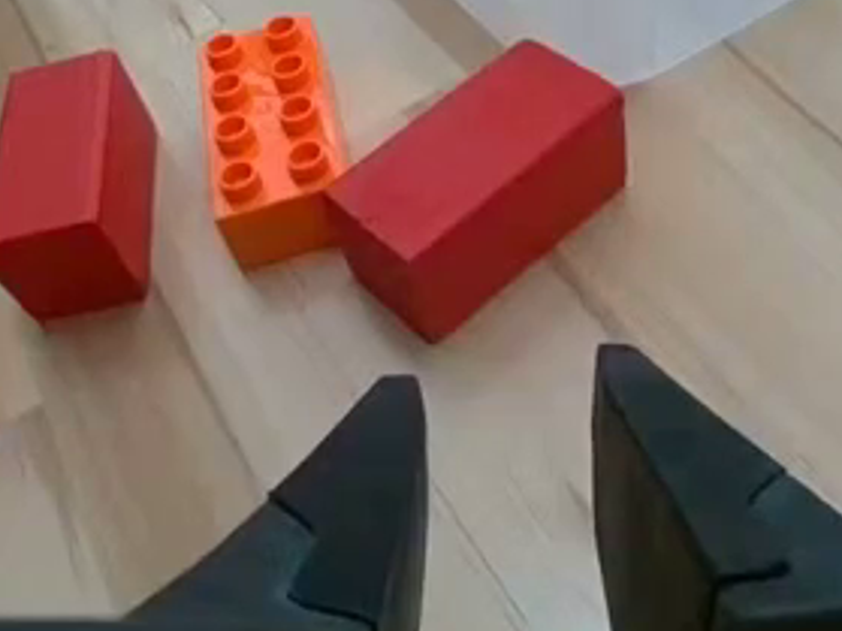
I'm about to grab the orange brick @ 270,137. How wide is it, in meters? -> Roughly 0.031m.
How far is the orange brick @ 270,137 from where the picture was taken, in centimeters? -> The camera is 23.3cm from the orange brick @ 270,137.
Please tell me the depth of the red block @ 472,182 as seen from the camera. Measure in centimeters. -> Roughly 19.6cm.
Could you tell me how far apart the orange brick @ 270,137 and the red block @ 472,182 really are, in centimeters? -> I get 5.9cm.
